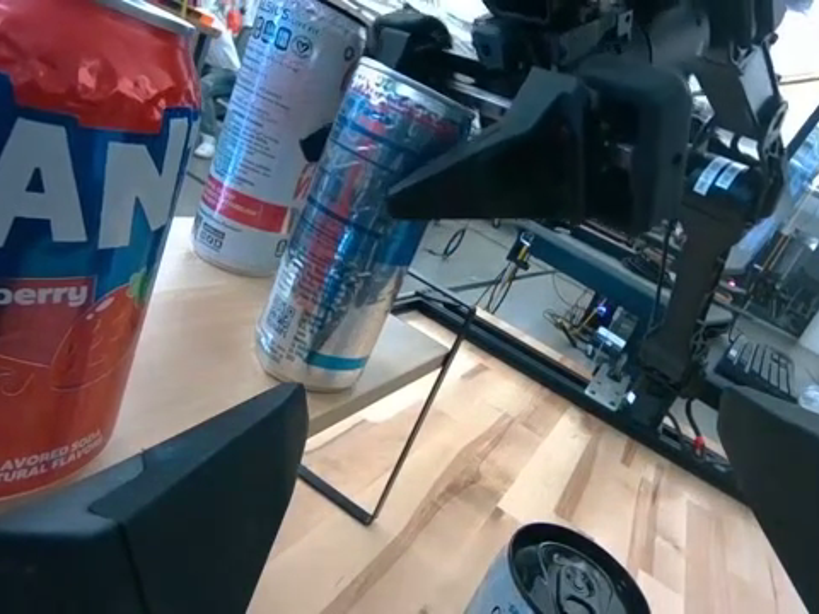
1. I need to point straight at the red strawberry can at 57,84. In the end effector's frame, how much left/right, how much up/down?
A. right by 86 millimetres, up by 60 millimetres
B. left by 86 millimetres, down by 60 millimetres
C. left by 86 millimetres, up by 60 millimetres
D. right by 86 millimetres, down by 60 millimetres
C
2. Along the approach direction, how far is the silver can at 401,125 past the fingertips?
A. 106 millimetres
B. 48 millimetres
A
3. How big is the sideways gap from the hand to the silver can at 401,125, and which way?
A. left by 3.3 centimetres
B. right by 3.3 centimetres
A
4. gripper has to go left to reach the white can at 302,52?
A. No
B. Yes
B
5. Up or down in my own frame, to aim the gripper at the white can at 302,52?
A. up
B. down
A
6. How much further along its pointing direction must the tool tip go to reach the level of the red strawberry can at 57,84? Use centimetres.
1.3 centimetres
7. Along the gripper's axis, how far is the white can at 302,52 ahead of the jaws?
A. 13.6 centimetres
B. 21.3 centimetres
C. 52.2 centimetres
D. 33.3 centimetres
B
